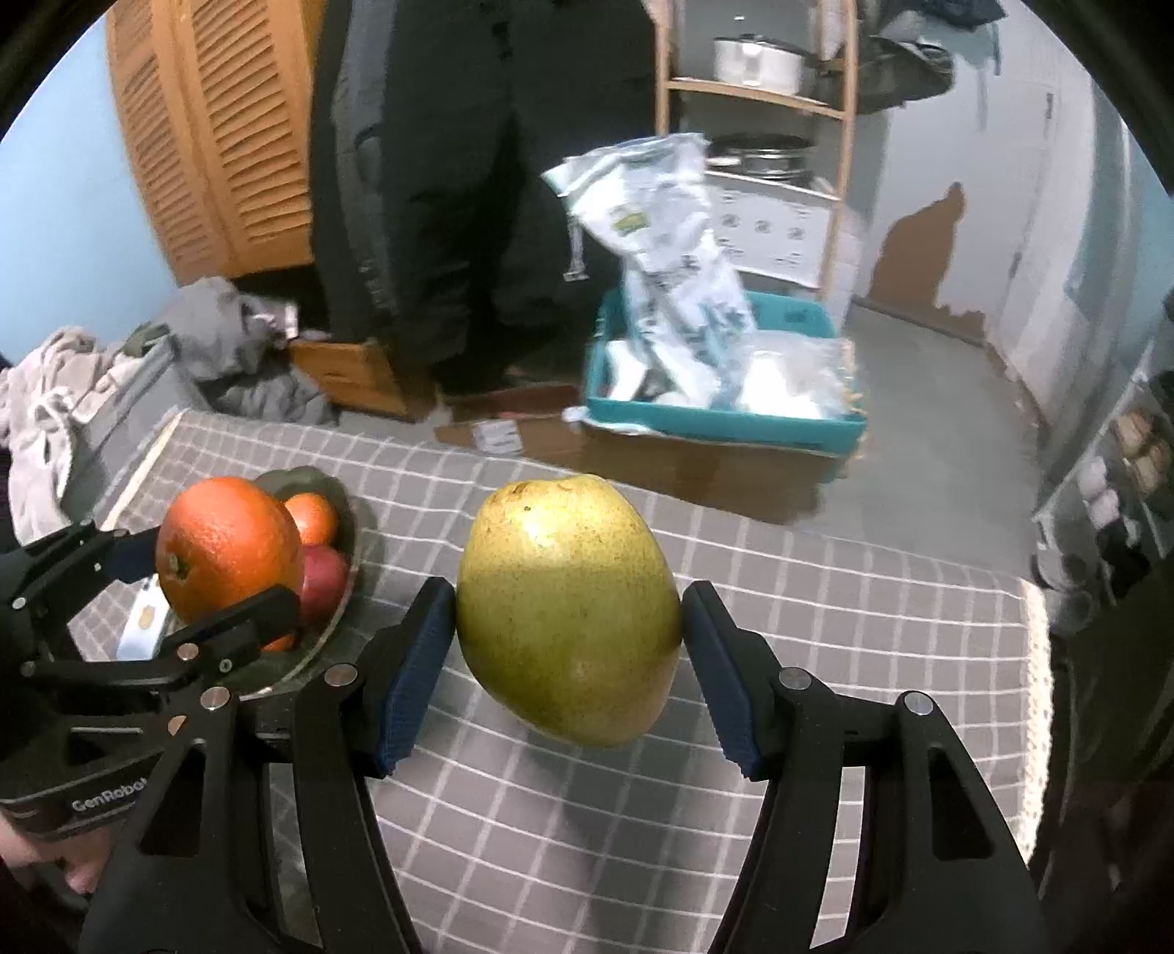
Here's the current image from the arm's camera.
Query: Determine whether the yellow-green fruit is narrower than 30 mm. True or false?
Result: False.
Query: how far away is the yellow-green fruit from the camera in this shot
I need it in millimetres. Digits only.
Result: 96
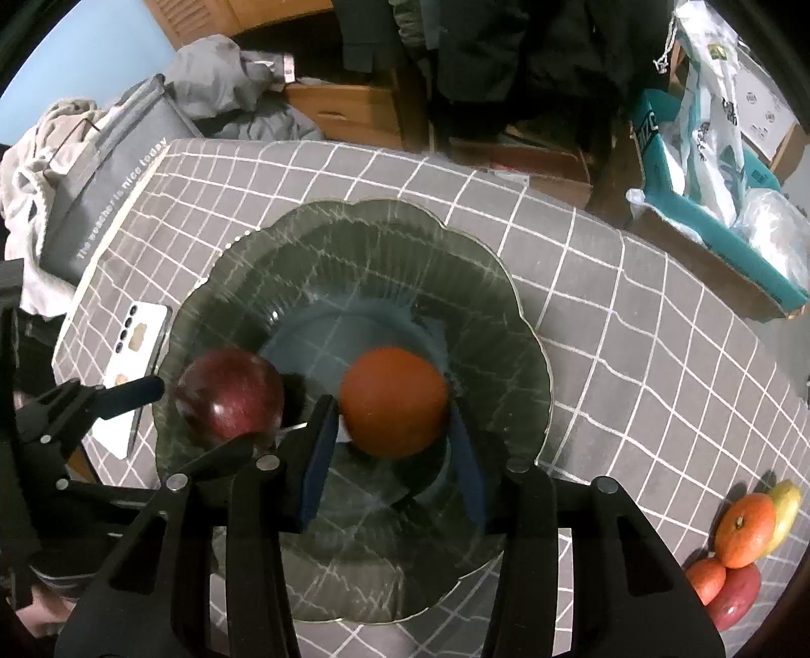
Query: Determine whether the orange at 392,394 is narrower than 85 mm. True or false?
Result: True.
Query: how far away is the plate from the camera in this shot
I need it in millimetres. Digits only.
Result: 206
